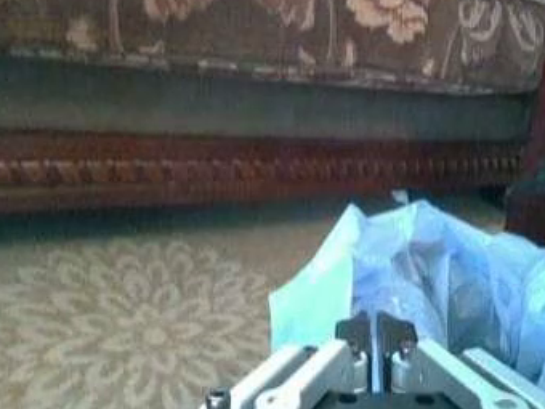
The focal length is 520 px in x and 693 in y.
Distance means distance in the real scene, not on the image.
Say how far the spot at pixel 44,393 is from the spot at pixel 39,55. Approximately 29.7 cm.
Distance to the spot at pixel 191,164 exceeds distance to the spot at pixel 39,55 by how much? Roughly 18.7 cm.
Along the viewing direction, how far away is the spot at pixel 29,220? 88.4 cm from the camera.
Work out how far the spot at pixel 465,263 is from the camera's viewpoint. The spot at pixel 465,263 sits about 39.3 cm away.
Camera-to-spot at pixel 185,196 range? Depth: 87.0 cm.
What's the z-distance of the spot at pixel 44,393 from the camera? That's 63.4 cm.
